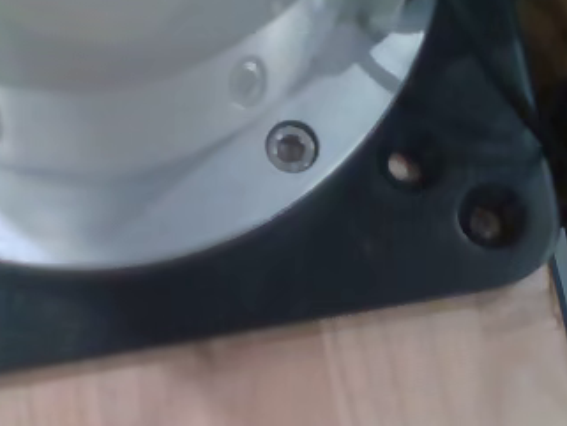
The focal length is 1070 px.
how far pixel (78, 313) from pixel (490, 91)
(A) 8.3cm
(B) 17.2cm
A
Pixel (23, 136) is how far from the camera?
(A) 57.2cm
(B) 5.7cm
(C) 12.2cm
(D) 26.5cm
C
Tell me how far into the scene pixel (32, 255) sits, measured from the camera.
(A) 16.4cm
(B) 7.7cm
A
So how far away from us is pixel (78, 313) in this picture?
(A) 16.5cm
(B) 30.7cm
A
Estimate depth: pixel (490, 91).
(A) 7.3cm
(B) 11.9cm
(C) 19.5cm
C
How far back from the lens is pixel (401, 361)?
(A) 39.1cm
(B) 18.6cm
B
